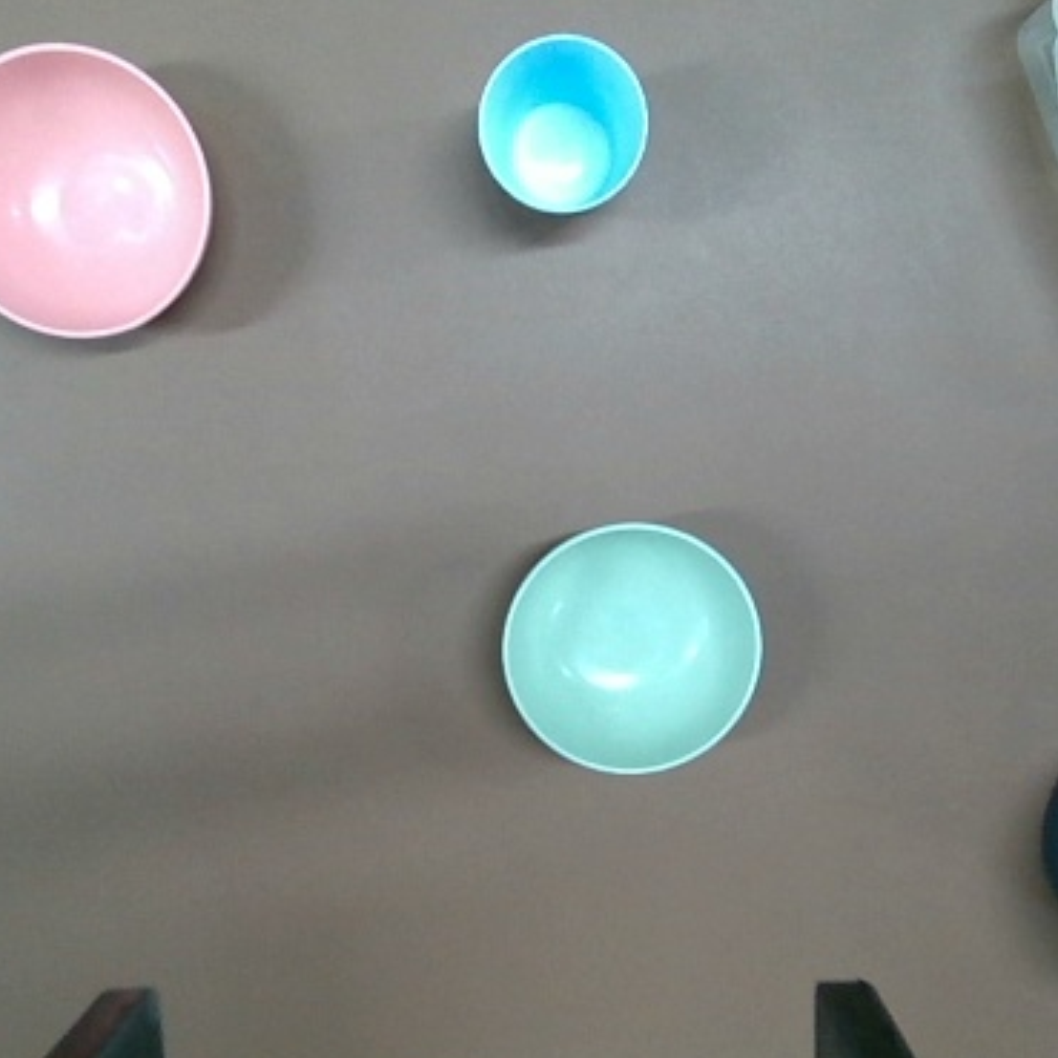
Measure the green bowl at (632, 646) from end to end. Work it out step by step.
Physical span ≈ 13.9 cm
Opposite edges: (503, 647), (761, 647)
Span in the image = 761 - 503 = 258 px
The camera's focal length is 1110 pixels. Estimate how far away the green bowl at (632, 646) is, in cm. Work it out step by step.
Depth = focal length * physical span / span in the image = 1110 * 13.9 / 258 = 59.8 cm
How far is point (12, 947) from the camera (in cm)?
66.2
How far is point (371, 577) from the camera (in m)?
0.621
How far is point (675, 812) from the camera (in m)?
0.651
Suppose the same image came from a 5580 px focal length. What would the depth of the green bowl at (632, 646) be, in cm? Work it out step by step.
Depth = focal length * physical span / span in the image = 5580 * 13.9 / 258 = 300.6 cm
